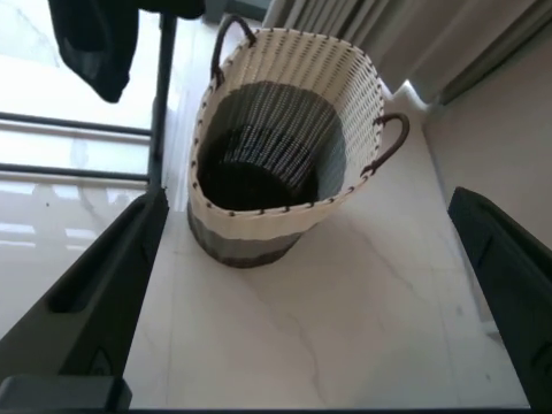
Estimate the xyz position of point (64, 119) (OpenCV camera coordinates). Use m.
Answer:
(-0.633, -0.265, 1.108)

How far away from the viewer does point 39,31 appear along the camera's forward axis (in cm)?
120.8

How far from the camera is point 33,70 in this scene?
1143 mm

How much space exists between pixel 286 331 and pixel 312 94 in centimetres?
69.7

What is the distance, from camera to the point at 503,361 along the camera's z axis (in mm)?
1238

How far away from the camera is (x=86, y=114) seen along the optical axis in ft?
3.75

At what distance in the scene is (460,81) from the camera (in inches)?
64.80

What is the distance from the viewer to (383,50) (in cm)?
156.7

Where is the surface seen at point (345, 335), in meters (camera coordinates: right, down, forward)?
(0.207, 0.380, 1.097)

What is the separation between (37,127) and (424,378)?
1.37 m

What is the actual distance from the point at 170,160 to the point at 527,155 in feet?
4.16

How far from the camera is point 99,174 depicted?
1.06 meters

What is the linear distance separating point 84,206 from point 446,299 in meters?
1.21

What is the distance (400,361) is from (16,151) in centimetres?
125.8

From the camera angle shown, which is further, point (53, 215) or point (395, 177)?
point (395, 177)

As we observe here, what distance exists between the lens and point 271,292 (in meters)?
1.09

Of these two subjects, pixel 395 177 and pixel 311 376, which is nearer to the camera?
pixel 311 376

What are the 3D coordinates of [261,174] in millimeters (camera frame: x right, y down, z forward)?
(-47, -109, 1233)

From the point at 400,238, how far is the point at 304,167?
474mm

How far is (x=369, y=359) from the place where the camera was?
3.558 feet
